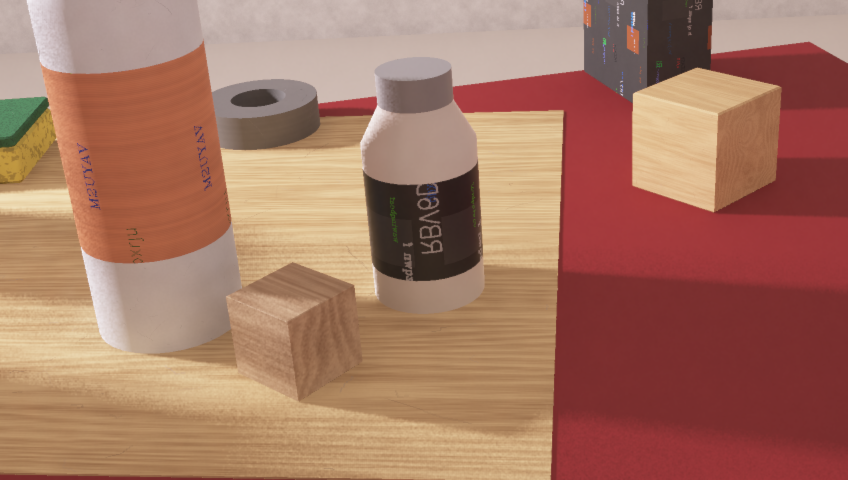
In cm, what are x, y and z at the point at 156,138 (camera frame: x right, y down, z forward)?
(-9.7, -3.7, 42.8)

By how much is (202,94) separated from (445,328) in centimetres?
13.0

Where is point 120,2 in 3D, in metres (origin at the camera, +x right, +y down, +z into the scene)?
(-0.104, -0.082, 0.405)

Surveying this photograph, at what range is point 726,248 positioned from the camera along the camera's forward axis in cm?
51.2

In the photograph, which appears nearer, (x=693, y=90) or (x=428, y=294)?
(x=428, y=294)

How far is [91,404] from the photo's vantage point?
0.43 meters

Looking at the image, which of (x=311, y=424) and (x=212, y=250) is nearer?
(x=311, y=424)

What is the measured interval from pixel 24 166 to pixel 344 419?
31.3cm

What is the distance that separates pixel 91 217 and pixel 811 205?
321 mm

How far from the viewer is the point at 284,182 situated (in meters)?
0.61

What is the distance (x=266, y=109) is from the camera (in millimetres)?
662

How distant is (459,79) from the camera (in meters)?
3.51

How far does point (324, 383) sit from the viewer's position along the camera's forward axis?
43.3 cm

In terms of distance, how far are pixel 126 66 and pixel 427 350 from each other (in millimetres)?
153

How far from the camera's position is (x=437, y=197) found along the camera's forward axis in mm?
455

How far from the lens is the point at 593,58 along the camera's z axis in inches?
28.58

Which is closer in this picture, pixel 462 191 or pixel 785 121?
pixel 462 191
